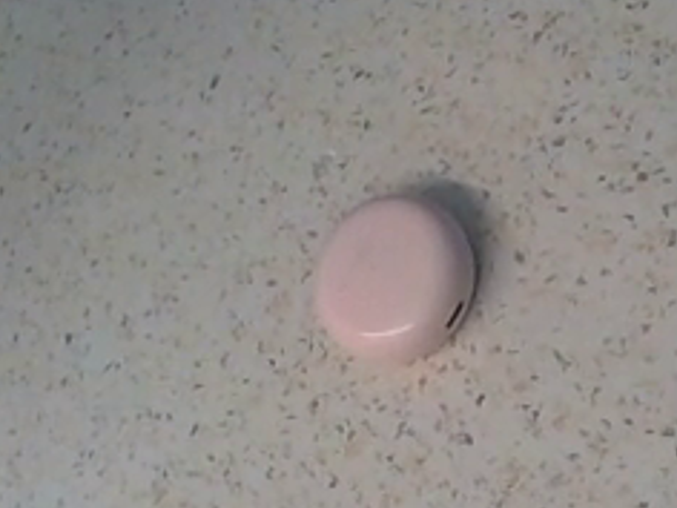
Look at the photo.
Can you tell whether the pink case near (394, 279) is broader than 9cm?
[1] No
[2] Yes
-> 1
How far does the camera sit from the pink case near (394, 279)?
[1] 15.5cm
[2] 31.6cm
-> 2
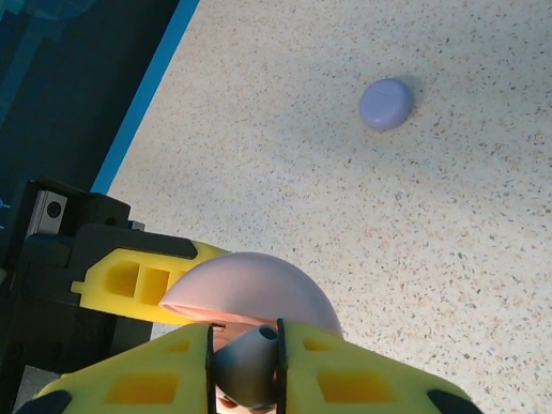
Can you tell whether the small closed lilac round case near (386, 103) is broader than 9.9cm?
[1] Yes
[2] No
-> 2
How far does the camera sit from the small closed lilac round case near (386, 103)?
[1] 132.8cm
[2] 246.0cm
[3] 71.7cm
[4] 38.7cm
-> 4
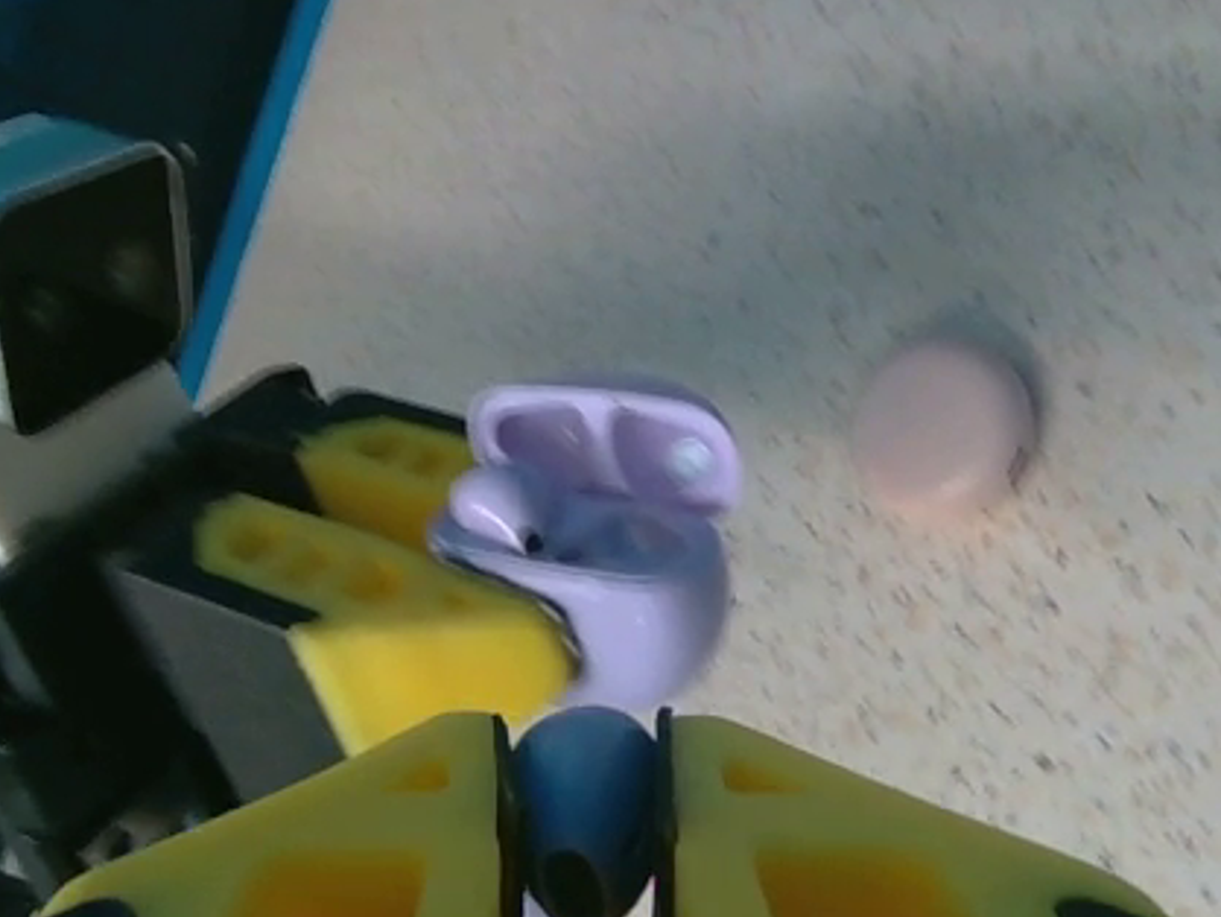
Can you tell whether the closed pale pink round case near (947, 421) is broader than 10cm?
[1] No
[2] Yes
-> 1
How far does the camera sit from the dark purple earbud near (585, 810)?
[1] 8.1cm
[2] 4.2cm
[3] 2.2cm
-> 1
